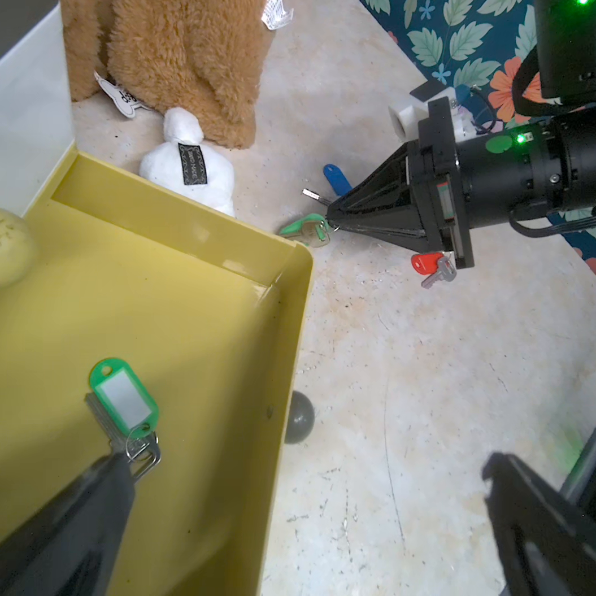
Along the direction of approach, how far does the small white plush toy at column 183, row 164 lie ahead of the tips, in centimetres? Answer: 21.6 centimetres
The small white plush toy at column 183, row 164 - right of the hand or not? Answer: No
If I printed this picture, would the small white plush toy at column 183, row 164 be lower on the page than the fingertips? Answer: No
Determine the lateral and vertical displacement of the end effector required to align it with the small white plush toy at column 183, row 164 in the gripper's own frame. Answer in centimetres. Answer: Left: 9.7 centimetres; up: 2.1 centimetres
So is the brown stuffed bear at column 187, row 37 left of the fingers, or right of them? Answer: Left
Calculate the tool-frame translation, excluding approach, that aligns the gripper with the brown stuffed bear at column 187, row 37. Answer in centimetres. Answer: Left: 9.6 centimetres; up: 10.0 centimetres
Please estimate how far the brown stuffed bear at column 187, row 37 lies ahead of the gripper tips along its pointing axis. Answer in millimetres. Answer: 264 millimetres
